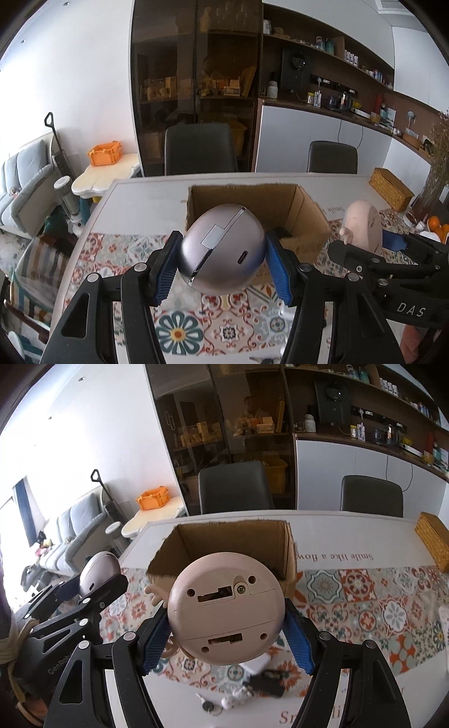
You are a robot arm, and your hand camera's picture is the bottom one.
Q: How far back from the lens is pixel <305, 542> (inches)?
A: 18 in.
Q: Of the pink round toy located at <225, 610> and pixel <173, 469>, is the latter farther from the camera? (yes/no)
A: Yes.
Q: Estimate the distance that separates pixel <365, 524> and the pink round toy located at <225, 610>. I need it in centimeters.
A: 65 cm.
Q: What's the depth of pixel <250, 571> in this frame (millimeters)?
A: 94 mm.
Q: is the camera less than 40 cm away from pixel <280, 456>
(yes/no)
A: No.
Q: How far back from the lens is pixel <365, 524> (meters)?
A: 0.47 m.
